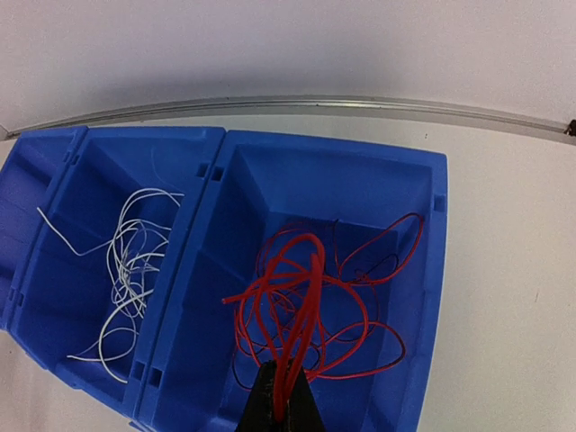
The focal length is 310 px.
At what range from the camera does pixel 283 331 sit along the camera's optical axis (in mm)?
249

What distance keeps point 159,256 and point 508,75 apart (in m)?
0.45

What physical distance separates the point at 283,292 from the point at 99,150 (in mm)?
218

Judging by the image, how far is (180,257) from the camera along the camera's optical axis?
0.18m

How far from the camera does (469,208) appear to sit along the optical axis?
10.76 inches

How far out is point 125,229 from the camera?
1.011 ft

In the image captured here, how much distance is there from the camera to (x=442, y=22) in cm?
24.7

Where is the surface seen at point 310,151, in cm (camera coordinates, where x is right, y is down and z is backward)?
(1.8, -4.2, -19.8)

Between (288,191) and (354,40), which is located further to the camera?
(354,40)

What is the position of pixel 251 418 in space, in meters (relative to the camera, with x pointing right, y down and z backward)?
(-0.007, 0.048, -0.062)

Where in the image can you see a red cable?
(301, 288)

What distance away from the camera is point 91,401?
0.830 ft

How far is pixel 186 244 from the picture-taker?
184mm

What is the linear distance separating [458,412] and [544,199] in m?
0.24

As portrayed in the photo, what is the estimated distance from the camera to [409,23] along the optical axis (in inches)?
10.20

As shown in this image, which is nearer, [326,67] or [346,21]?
[346,21]

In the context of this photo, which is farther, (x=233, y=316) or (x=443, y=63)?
(x=443, y=63)

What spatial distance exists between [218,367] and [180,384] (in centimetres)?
6.0
